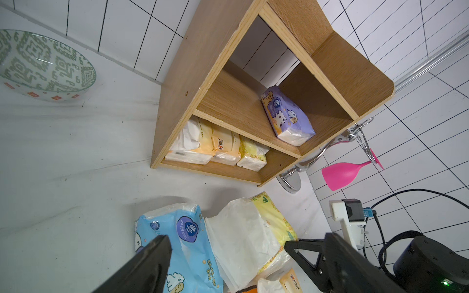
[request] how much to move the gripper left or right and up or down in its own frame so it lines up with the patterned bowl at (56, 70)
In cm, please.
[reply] left by 33.3 cm; up by 7.0 cm
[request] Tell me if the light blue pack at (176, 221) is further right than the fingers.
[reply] no
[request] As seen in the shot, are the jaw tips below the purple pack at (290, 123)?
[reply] yes
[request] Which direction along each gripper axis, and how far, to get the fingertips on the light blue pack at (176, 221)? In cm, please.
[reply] left by 11.0 cm; down by 14.0 cm; forward by 13.1 cm
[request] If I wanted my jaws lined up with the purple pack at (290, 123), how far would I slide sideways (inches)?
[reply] right by 4.3 in
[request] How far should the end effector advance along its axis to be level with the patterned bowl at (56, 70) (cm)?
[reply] 25.8 cm
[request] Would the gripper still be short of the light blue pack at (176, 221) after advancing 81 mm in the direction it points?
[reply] yes
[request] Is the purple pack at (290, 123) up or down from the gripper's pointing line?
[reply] down
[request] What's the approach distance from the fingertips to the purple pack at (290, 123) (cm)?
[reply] 28.9 cm
